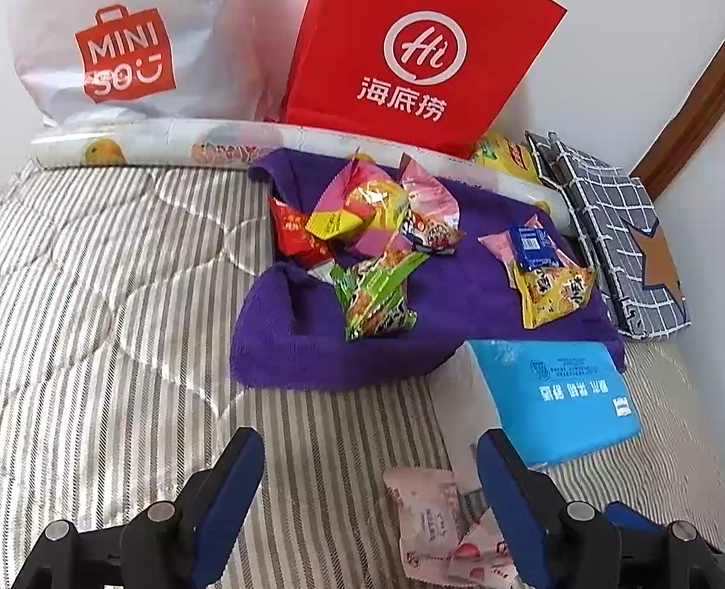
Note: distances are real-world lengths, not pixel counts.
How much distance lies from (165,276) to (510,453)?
250mm

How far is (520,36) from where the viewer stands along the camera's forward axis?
12.15 inches

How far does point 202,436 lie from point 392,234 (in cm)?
18.5

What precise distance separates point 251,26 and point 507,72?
10.57 inches

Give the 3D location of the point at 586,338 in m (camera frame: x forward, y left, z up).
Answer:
(0.350, -0.233, -0.041)

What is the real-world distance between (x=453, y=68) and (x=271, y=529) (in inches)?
16.83

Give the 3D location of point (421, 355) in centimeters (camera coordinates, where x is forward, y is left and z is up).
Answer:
(24.0, -3.7, -3.8)

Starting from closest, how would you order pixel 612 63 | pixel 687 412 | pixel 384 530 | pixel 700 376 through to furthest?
1. pixel 384 530
2. pixel 687 412
3. pixel 612 63
4. pixel 700 376

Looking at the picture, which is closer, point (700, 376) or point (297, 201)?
point (297, 201)

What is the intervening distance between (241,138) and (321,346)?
21.9 centimetres

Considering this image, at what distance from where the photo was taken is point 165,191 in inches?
12.09

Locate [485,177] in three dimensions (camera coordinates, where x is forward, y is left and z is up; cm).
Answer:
(41.5, -13.9, 13.7)

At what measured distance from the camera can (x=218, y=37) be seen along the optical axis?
26.3 centimetres

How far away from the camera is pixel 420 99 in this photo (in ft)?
1.234

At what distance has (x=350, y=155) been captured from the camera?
35.6cm

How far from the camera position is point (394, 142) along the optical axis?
0.376m

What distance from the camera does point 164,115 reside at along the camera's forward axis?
0.300 m

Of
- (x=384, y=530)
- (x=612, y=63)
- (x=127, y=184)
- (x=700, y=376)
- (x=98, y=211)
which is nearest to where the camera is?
(x=384, y=530)

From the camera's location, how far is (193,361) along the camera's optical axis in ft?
0.723

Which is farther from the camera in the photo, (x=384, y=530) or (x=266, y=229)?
(x=266, y=229)

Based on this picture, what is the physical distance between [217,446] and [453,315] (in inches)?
8.23

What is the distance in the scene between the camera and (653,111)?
514 mm

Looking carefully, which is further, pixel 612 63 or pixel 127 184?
pixel 612 63
